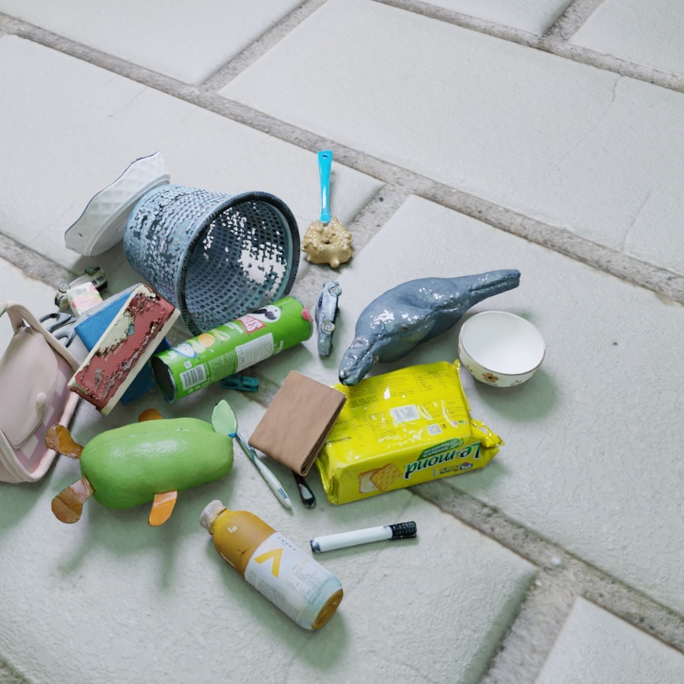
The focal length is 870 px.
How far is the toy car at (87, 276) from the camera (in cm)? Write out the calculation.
Opposite edges: (58, 308), (102, 268)
Actual size ≈ 9.1 cm
Size in the image = sqrt((102 - 58)^2 + (308 - 268)^2) = 59 px
Depth = focal length * actual size / size in the image = 870 * 9.1 / 59 = 134.2 cm
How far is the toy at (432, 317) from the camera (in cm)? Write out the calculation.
Opposite edges: (339, 380), (520, 272)
Actual size ≈ 28.9 cm
Size in the image = sqrt((520 - 339)^2 + (380 - 272)^2) = 211 px
Depth = focal length * actual size / size in the image = 870 * 28.9 / 211 = 119.2 cm
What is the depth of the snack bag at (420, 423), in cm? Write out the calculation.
Opposite edges: (321, 482), (499, 436)
Actual size ≈ 23.6 cm
Size in the image = sqrt((499 - 321)^2 + (482 - 436)^2) = 184 px
Depth = focal length * actual size / size in the image = 870 * 23.6 / 184 = 111.6 cm
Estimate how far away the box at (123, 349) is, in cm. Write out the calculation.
Opposite edges: (143, 284), (92, 404)
Actual size ≈ 17.2 cm
Size in the image = sqrt((143 - 92)^2 + (404 - 284)^2) = 130 px
Depth = focal length * actual size / size in the image = 870 * 17.2 / 130 = 115.1 cm
